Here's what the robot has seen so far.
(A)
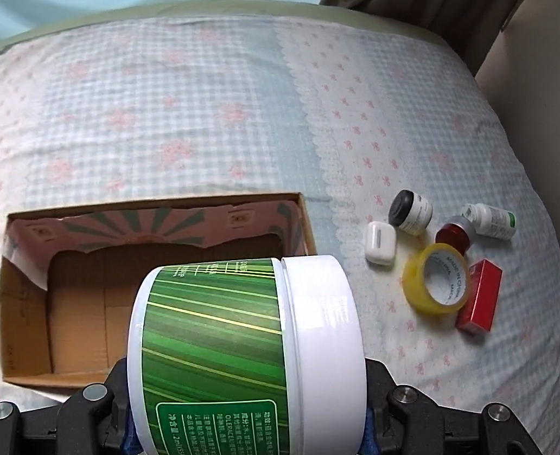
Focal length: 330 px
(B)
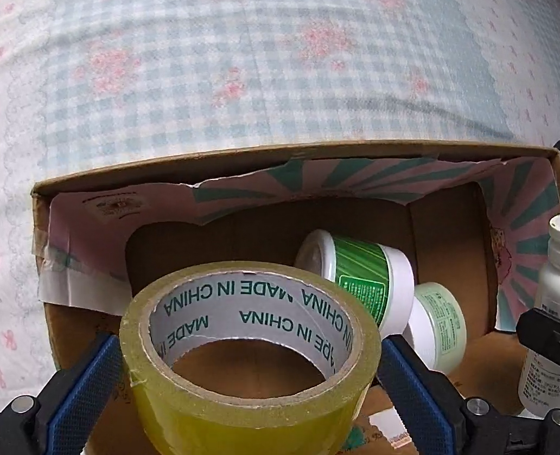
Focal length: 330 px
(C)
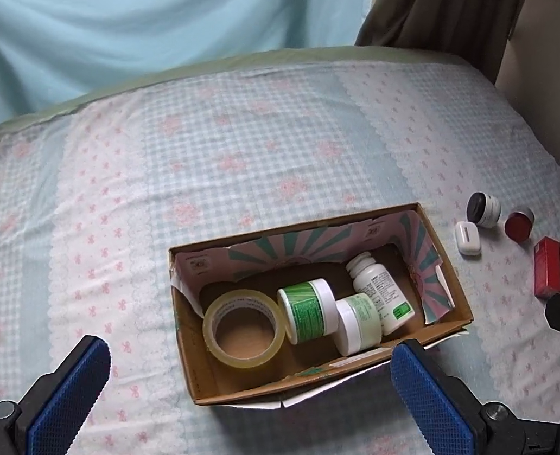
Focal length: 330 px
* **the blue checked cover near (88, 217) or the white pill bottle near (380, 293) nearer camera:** The white pill bottle
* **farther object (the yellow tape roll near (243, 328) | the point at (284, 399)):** The yellow tape roll near (243, 328)
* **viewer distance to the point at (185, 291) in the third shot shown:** 35 centimetres
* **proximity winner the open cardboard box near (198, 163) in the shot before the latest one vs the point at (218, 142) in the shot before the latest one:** The open cardboard box near (198, 163) in the shot before the latest one
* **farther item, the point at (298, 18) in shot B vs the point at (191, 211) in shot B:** The point at (298, 18) in shot B
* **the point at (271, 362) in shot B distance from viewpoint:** 21 centimetres
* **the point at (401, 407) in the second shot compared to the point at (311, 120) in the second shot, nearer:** The point at (401, 407) in the second shot
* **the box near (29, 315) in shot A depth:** 27 centimetres
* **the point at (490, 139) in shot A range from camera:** 58 centimetres
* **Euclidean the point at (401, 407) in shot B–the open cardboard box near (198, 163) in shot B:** 11 centimetres
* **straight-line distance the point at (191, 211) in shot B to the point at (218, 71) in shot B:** 12 centimetres
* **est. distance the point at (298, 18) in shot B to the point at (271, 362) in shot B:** 27 centimetres
